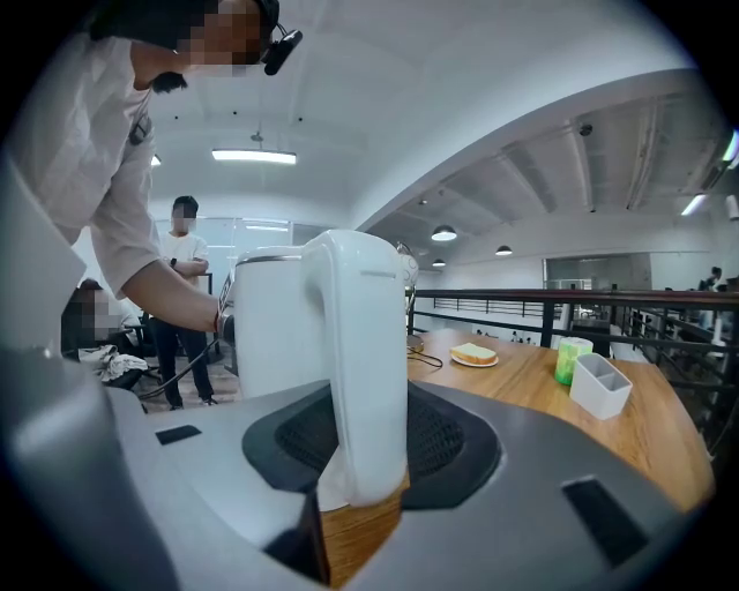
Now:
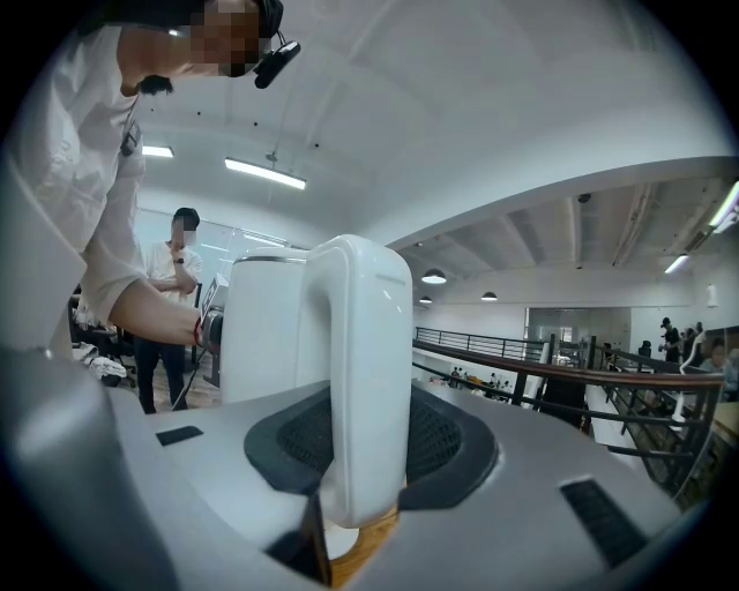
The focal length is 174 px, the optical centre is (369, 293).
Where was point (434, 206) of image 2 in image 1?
[430, 151]
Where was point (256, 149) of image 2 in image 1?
[241, 134]
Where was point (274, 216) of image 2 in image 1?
[271, 198]
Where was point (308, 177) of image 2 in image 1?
[298, 150]
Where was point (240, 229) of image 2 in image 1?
[241, 219]
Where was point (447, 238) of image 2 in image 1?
[452, 193]
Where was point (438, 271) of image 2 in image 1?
[447, 227]
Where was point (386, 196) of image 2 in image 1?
[380, 155]
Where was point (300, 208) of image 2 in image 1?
[294, 184]
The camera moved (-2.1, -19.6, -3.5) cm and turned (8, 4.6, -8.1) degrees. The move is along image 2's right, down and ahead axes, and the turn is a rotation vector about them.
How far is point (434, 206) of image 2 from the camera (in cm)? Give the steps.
In image 1: (430, 151)
Lens distortion: too large to triangulate
Depth ≈ 169.9 cm
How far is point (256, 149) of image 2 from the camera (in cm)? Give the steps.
In image 1: (241, 134)
Lens distortion: too large to triangulate
Depth ≈ 221.9 cm
